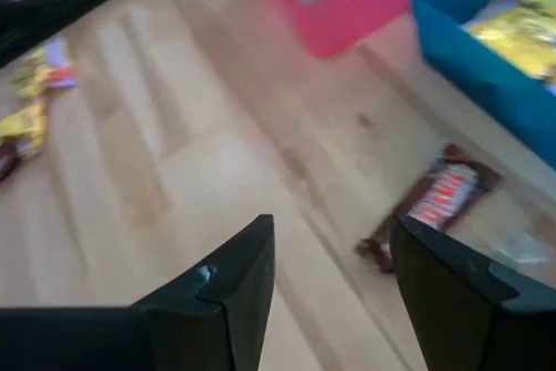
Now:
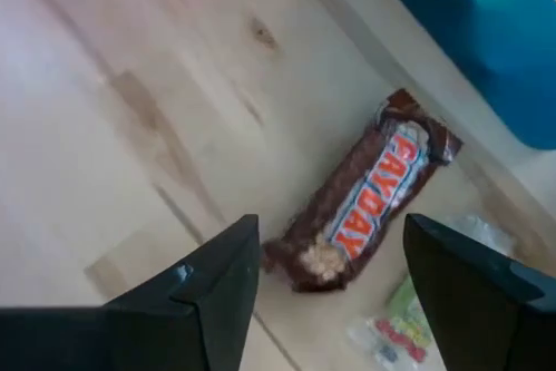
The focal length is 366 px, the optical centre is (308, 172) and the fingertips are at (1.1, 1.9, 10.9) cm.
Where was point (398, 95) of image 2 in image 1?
[450, 148]
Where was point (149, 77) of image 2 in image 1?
[300, 150]
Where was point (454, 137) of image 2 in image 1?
[495, 174]
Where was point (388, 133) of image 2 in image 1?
[441, 170]
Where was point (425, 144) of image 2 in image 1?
[473, 178]
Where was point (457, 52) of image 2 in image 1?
[500, 118]
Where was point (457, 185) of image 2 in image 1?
[510, 211]
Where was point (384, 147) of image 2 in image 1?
[438, 179]
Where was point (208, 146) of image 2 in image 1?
[332, 187]
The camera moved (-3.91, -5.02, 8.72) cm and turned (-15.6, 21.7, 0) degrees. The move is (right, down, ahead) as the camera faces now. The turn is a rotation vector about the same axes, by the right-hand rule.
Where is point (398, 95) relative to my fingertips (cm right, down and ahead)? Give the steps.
In image 1: (450, 148)
Lens distortion: small
With the camera's turn undone = (450, 148) rotated by (15.6, -21.7, 0) degrees = (308, 48)
Shift in x = 308 - 398 = -90 px
Pixels from centre = 308 - 308 = 0 px
Depth = (focal length × move right - pixels from centre × move ahead) / shift = (366 × (-3.91) - 0 × 8.72) / (-90) = (-1431.06 - 0) / (-90) = -1431.06 / (-90) = 15.9 cm
Right of the camera = (x - centre x) × depth / focal length = (398 - 308) × 15.9 / 366 = 3.9 cm
Down from the camera = (y - centre y) × depth / focal length = (95 - 172) × 15.9 / 366 = -3.3 cm
Offset = (right, down, depth) - fingertips = (3.9, -3.3, 15.9) - (1.1, 1.9, 10.9) = (2.8, -5.2, 5.0) cm
Is that point where the fingertips would close? no
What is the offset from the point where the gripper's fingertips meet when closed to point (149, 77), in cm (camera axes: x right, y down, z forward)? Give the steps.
In image 1: (300, 150)
Lens distortion: small
With the camera's turn undone = (300, 150) rotated by (15.6, -21.7, 0) degrees = (147, 38)
Shift in y = 38 - 77 = -39 px
Pixels from centre = 38 - 172 = -134 px
Depth = (focal length × move down - pixels from centre × move ahead) / shift = (366 × (-5.02) - (-134) × 8.72) / (-39) = (-1837.32 - (-1168.48)) / (-39) = -668.84 / (-39) = 17.1 cm
Right of the camera = (x - centre x) × depth / focal length = (149 - 308) × 17.1 / 366 = -7.4 cm
Down from the camera = (y - centre y) × depth / focal length = (77 - 172) × 17.1 / 366 = -4.4 cm
Offset = (right, down, depth) - fingertips = (-7.4, -4.4, 17.1) - (1.1, 1.9, 10.9) = (-8.5, -6.3, 6.2) cm
Is that point where the fingertips would close? no
